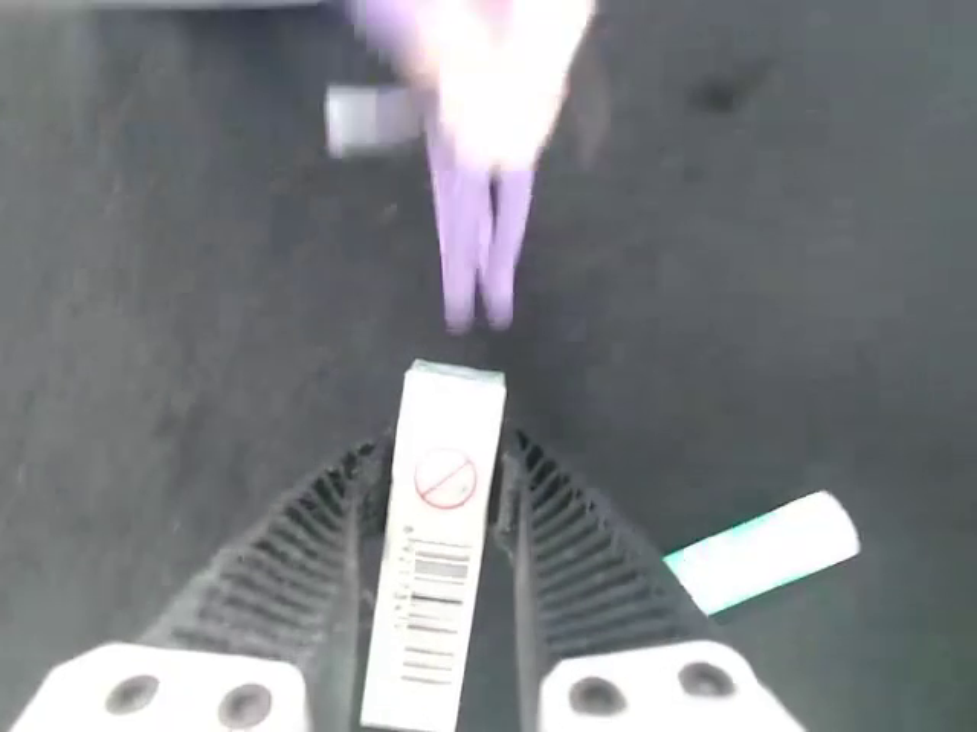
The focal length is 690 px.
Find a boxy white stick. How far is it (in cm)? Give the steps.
Pixel: (435, 534)
Edge pixels: (383, 541), (481, 556)
Size in pixels = √((481 − 383)² + (556 − 541)²) = 99 px
Physical size ≈ 1.9 cm
Depth = focal length × physical size ÷ size in pixels = 690 × 1.9 ÷ 99 = 13.2 cm
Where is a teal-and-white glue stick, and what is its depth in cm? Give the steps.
Pixel: (765, 551)
Edge pixels: (750, 520), (778, 586)
Size in pixels = √((778 − 750)² + (586 − 520)²) = 72 px
Physical size ≈ 2.1 cm
Depth = focal length × physical size ÷ size in pixels = 690 × 2.1 ÷ 72 = 20.1 cm
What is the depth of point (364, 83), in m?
0.209
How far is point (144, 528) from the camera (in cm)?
22.2
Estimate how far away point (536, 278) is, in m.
0.210
